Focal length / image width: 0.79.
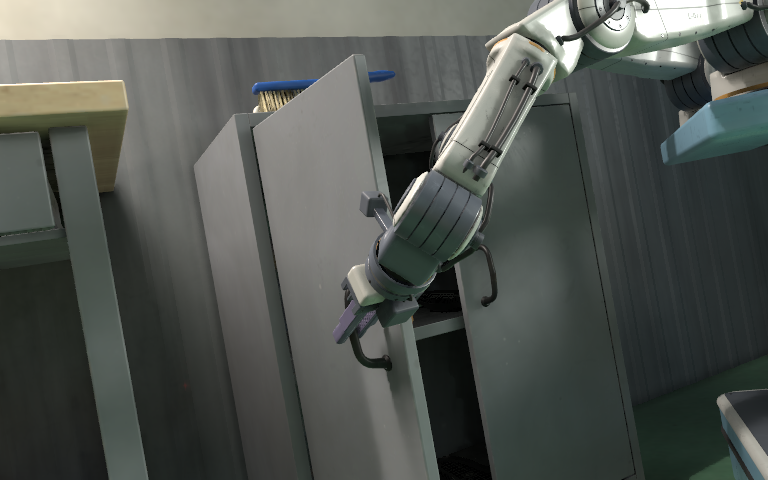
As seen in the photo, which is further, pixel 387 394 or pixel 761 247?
pixel 761 247

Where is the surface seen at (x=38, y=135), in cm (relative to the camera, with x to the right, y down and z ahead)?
(-42.3, -12.8, 74.3)

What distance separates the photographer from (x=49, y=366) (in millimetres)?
1244

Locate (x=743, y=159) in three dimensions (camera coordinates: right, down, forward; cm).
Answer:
(133.7, -29.9, 225.9)

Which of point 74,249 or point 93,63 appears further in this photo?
point 93,63

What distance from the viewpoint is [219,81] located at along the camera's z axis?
1443 millimetres

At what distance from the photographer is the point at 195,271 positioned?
1.386 m

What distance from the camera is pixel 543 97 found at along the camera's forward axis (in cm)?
128.0

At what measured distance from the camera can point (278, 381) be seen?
3.295ft

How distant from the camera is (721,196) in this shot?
7.194ft

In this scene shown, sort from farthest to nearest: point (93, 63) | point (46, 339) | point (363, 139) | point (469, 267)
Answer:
point (93, 63), point (46, 339), point (469, 267), point (363, 139)

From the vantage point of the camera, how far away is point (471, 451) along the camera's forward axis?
5.283 ft

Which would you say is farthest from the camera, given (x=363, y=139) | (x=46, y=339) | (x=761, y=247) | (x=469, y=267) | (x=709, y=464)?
(x=761, y=247)

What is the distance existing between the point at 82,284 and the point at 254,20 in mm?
953

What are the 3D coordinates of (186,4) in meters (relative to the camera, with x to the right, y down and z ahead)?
(-0.464, -0.553, 1.427)

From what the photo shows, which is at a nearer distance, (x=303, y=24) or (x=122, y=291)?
(x=122, y=291)

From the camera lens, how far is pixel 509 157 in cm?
122.9

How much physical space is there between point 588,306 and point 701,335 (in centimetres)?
105.5

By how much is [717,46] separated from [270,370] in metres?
0.836

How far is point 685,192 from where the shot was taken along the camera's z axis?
2109 mm

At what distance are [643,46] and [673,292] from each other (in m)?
1.565

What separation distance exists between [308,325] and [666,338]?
1.526 meters

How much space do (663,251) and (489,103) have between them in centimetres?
171.4
